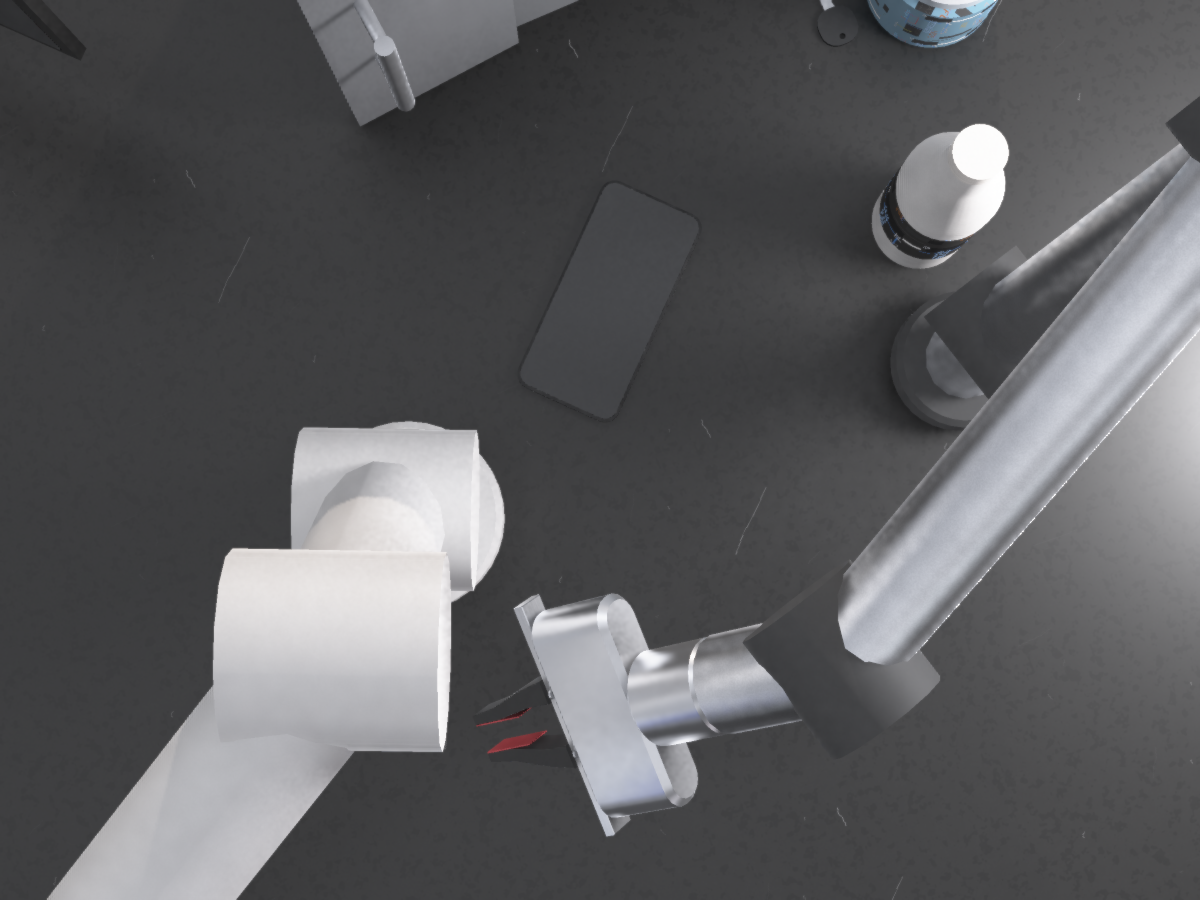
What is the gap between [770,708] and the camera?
1.086 m

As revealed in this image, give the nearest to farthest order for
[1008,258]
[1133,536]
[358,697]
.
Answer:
[358,697], [1008,258], [1133,536]

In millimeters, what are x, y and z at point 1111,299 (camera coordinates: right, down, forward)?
(215, -63, 951)

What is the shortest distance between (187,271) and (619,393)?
0.286 m

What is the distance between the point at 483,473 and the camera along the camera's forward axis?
4.592 ft

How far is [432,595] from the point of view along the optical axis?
3.256ft

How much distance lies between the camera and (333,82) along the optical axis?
1.450 m

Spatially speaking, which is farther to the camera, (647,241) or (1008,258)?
(647,241)

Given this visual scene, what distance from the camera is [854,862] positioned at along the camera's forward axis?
1.420m

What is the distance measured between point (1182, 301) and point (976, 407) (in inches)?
18.33

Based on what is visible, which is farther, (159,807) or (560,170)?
(560,170)

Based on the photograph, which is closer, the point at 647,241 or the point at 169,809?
the point at 169,809

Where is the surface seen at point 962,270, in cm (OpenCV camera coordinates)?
(23.1, -11.4, 144.4)

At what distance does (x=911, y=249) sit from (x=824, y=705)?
0.414m

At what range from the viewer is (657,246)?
143.6 centimetres

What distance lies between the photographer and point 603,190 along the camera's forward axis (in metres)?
1.438

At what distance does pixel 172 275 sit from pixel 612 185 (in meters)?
0.286

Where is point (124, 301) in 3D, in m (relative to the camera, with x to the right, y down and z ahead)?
(-0.302, -0.094, 1.441)

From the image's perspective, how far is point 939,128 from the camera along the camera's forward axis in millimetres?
1449

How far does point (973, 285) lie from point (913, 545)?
251 millimetres

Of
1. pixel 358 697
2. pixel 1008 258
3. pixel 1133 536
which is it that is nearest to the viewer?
pixel 358 697

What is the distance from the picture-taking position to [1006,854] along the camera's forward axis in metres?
1.421

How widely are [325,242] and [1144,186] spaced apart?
60.4 cm
